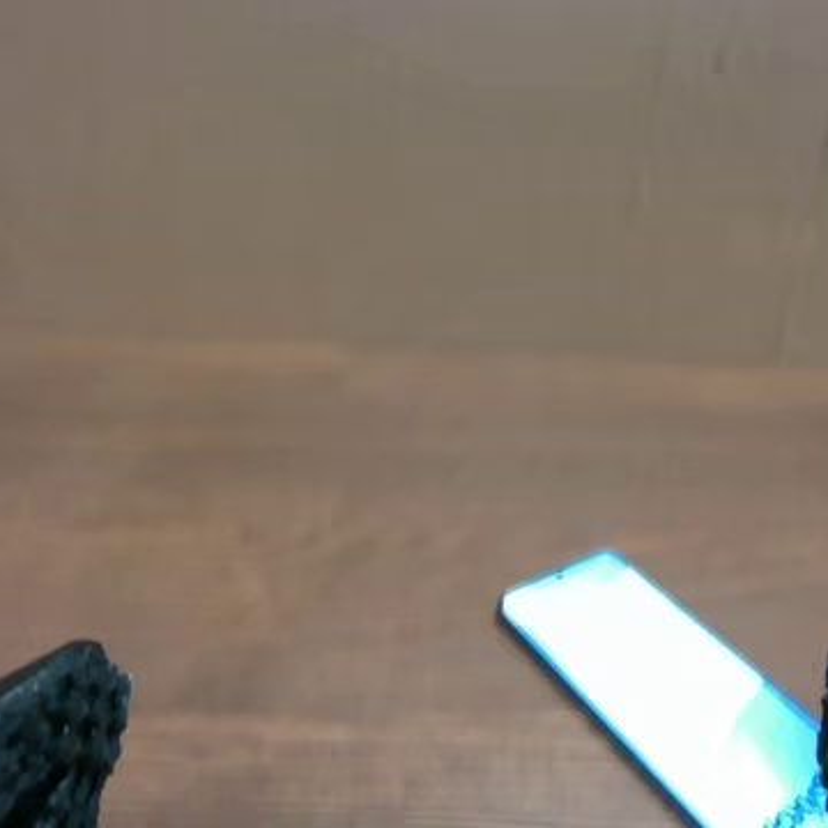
The Euclidean distance from the gripper fingertips to the phone is 24.2 centimeters.
